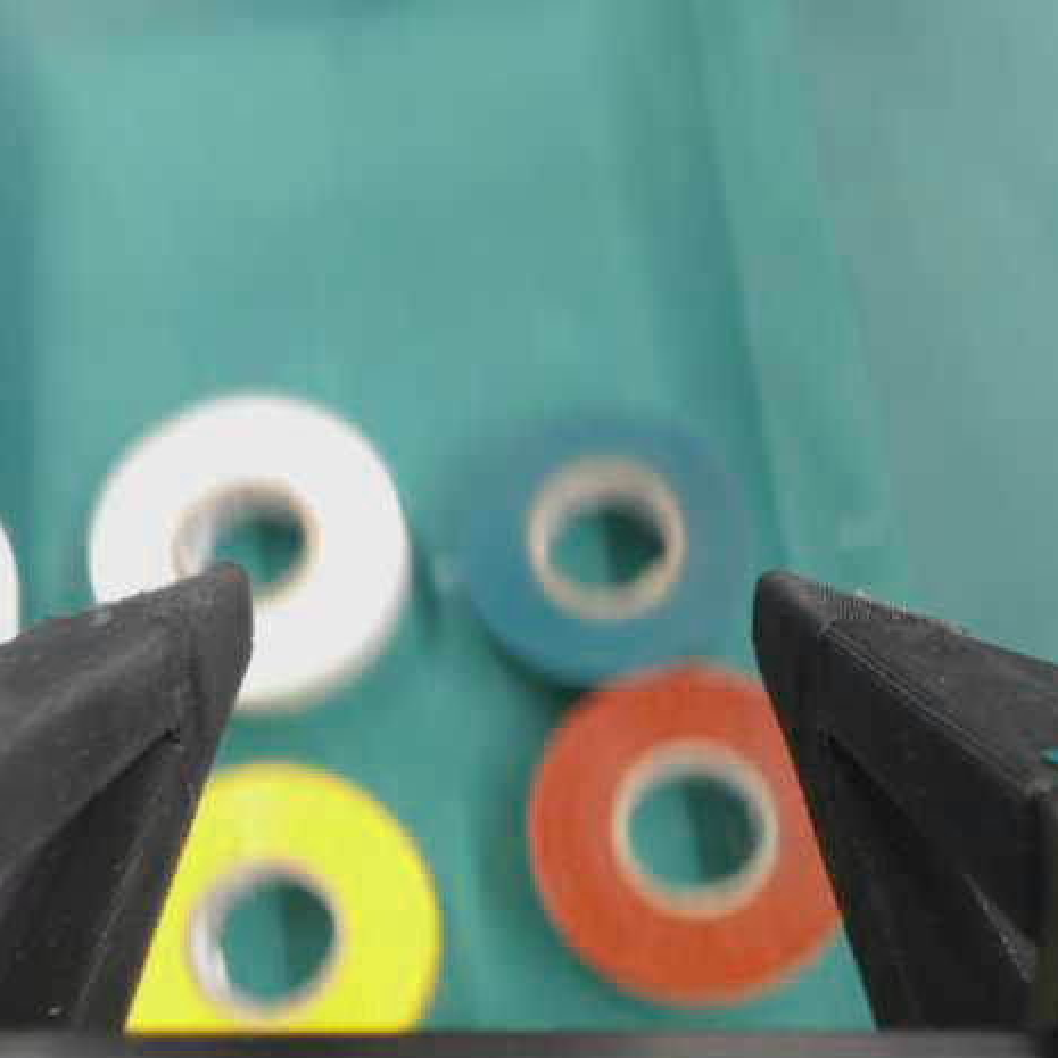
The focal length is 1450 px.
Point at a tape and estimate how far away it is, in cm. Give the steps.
Location: (722, 943)
Endpoints: (620, 683), (719, 1002)
Size in pixels = √((719 - 620)² + (1002 - 683)²) = 334 px
True size ≈ 7.4 cm
Distance from the camera = focal length × true size / size in pixels = 1450 × 7.4 / 334 = 32.1 cm
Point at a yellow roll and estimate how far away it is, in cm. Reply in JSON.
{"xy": [283, 820], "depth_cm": 33.4}
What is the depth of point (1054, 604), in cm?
36.3
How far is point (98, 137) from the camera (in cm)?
42.9
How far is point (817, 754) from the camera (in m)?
0.145
